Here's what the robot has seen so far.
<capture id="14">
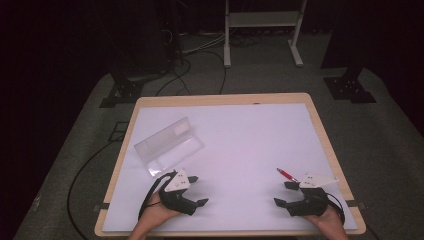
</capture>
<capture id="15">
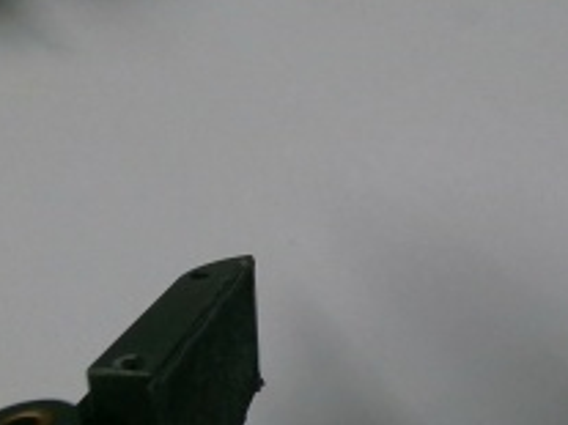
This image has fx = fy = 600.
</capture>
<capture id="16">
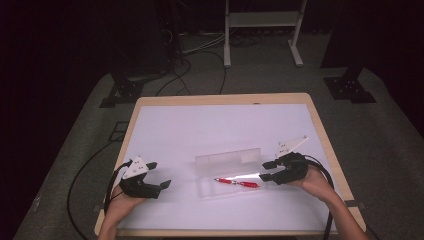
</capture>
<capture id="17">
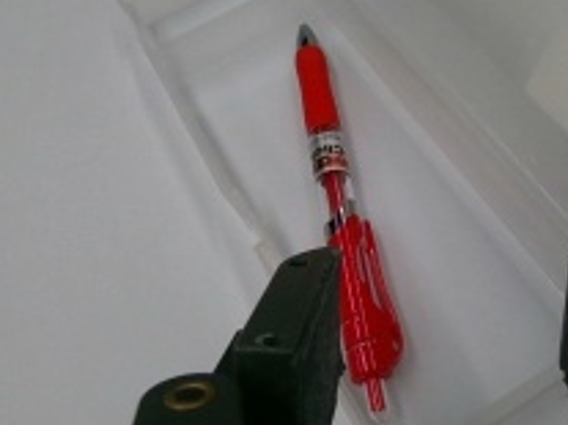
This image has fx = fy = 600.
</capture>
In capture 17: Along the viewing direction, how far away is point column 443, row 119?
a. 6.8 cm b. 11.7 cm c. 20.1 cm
c
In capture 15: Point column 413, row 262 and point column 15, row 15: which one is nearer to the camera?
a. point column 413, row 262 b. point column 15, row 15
a
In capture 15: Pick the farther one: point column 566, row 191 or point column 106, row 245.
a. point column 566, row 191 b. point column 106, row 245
b
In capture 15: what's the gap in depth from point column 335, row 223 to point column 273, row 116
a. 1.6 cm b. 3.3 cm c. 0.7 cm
b
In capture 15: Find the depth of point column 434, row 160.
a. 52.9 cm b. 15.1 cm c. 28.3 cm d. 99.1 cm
b
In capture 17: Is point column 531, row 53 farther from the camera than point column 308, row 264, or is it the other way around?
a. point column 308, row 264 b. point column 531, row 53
b
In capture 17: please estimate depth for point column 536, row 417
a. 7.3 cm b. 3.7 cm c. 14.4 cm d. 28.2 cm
c
